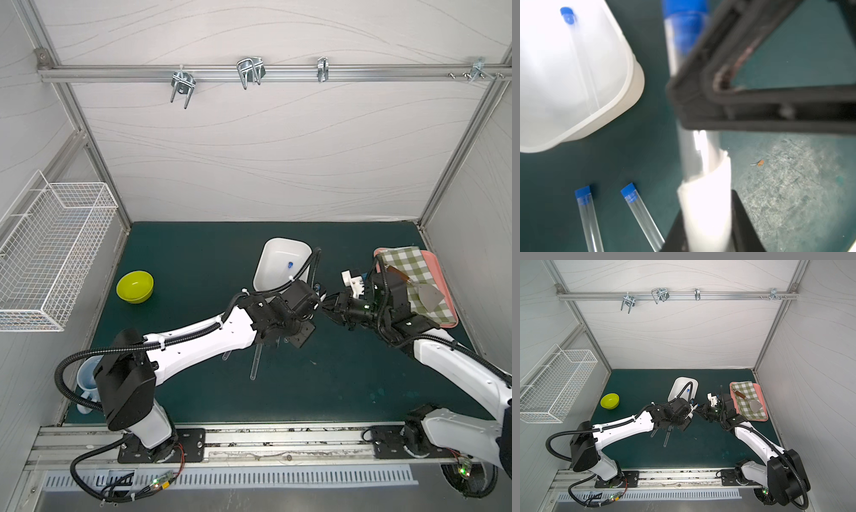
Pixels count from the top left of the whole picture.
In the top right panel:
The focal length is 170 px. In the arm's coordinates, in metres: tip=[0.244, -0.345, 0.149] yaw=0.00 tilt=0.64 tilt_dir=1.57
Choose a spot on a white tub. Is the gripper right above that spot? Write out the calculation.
White tub: pixel (634, 79)
Where the gripper would land: (711, 203)
Offset right in the picture ~ -0.087 m
Offset up in the picture ~ 0.096 m
Picture right, in the arm's axes = (cos(yaw), sin(yaw)) = (cos(0.00), sin(0.00)) = (1.000, 0.000)
Picture up, in the arm's axes = (-sin(yaw), cos(yaw)) = (0.000, 1.000)
Move = offset right * picture right + offset up * picture up = -0.087 * (1.000, 0.000) + 0.096 * (0.000, 1.000) = (-0.087, 0.096) m
New position = tip + move = (0.244, -0.345) + (-0.087, 0.096) = (0.157, -0.249) m
Length of the move = sqrt((-0.087)**2 + 0.096**2) = 0.130 m
Lined up (within 0.02 m)? 0.130 >= 0.02, so no
